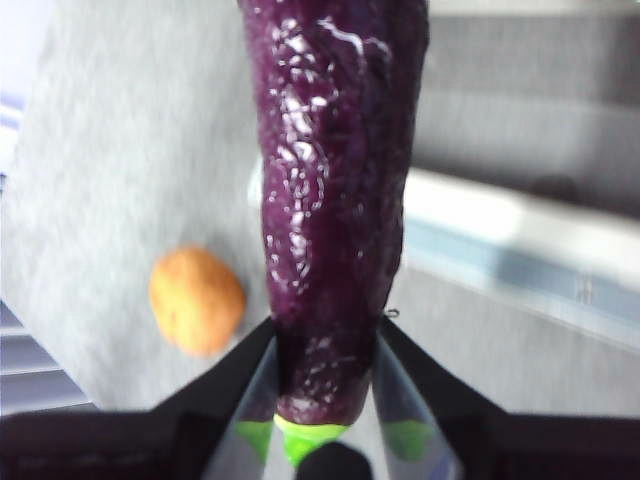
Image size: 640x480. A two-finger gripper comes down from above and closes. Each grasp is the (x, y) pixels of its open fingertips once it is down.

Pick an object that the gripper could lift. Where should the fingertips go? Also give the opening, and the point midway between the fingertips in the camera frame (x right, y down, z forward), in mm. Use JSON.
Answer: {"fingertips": [[197, 359], [203, 242]], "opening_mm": 90, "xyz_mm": [-99, 47, 351]}

